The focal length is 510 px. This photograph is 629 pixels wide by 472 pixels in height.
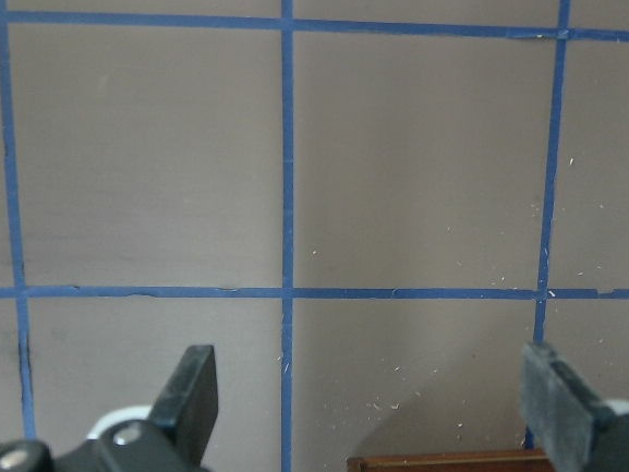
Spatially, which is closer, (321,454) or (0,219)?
(0,219)

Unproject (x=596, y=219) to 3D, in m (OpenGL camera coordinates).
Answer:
(0.263, 0.015, -0.465)

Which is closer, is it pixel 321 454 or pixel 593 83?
pixel 593 83

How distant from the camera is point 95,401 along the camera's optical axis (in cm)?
48.5

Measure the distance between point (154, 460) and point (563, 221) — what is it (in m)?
0.46

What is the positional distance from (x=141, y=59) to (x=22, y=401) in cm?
33.2

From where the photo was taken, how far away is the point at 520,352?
1.587ft

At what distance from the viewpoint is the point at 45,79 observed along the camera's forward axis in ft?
1.44

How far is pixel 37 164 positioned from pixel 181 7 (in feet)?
0.60

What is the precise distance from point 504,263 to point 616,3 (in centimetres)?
25.0

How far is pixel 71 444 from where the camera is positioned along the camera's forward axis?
491mm

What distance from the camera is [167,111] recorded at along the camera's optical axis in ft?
1.46

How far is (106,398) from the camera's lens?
0.48 m

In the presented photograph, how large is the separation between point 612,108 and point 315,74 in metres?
0.27

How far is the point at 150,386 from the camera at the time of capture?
0.48 meters

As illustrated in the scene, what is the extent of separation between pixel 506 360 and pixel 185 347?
0.994ft

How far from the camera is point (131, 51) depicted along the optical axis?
436 mm

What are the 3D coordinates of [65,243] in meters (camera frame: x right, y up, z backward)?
(-0.221, -0.007, -0.461)

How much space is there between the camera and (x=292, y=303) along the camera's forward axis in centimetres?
47.3

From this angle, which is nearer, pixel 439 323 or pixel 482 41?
pixel 482 41

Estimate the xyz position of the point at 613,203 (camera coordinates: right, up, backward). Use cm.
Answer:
(27.7, 3.0, -46.3)
